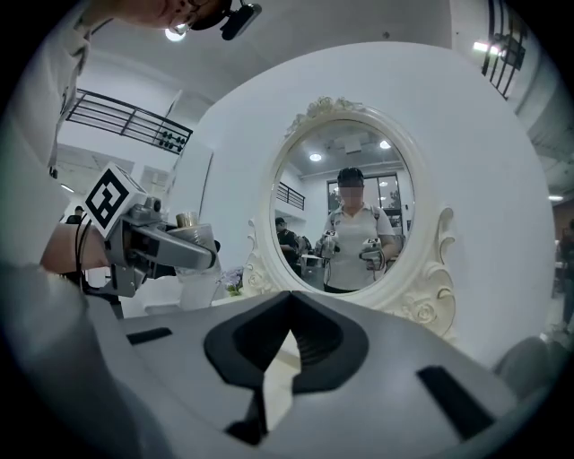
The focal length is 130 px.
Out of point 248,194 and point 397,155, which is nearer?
point 397,155

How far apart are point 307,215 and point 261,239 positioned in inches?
7.20

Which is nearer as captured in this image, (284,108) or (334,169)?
(334,169)

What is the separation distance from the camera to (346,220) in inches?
14.52

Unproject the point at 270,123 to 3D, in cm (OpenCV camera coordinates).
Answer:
(-9.7, -55.3, 61.9)

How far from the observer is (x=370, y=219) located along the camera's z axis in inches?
13.00

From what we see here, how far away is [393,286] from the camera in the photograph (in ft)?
0.780

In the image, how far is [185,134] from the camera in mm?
2792

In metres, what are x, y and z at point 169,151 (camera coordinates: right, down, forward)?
(-2.949, -1.865, 2.477)

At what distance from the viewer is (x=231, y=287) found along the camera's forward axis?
1.689 ft

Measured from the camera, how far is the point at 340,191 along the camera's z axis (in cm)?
38.9

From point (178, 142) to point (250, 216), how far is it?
4.118 metres

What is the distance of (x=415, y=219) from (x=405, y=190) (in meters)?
0.080

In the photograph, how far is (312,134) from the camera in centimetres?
45.7

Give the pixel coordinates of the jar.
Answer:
(194,280)

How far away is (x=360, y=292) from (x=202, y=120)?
12.712ft

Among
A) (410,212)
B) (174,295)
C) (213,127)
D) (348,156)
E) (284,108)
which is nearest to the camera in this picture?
(410,212)

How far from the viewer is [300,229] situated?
445 mm
